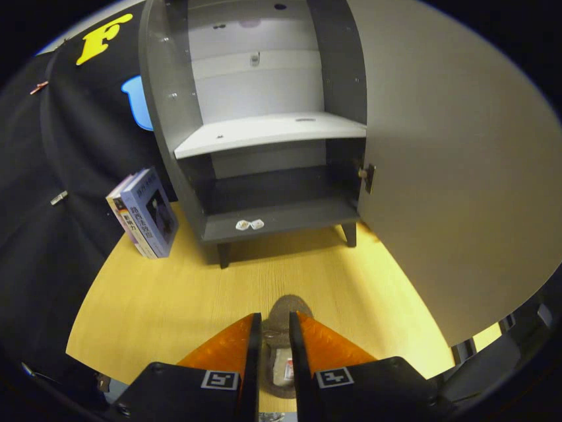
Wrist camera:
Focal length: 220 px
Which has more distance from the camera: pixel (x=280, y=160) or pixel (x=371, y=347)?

pixel (x=280, y=160)

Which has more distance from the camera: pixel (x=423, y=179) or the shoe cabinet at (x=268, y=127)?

the shoe cabinet at (x=268, y=127)

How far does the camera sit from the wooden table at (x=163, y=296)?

42.3 cm

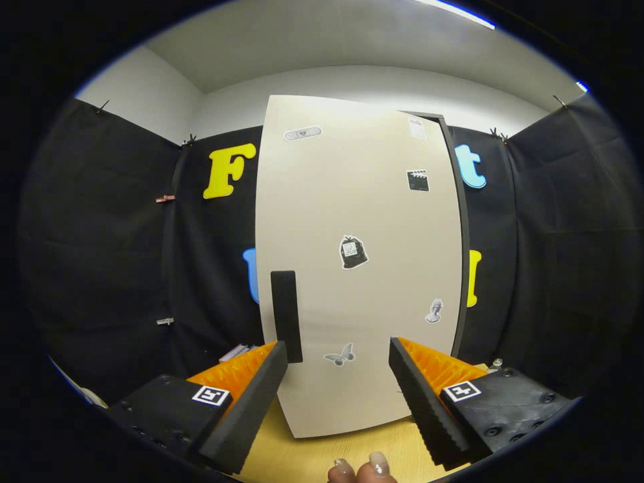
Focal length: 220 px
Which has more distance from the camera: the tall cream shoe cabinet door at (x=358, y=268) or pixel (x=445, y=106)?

pixel (x=445, y=106)

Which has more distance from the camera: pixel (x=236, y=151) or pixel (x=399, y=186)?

pixel (x=236, y=151)

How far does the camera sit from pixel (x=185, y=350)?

77.1 cm

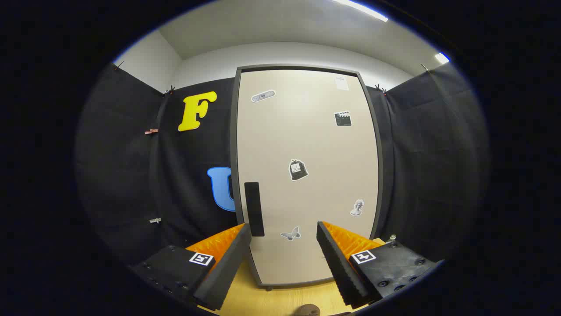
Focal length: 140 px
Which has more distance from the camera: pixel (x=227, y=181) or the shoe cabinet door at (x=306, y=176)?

pixel (x=227, y=181)

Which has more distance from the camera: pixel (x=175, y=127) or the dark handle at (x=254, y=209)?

pixel (x=175, y=127)

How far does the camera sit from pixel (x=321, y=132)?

31.1 cm

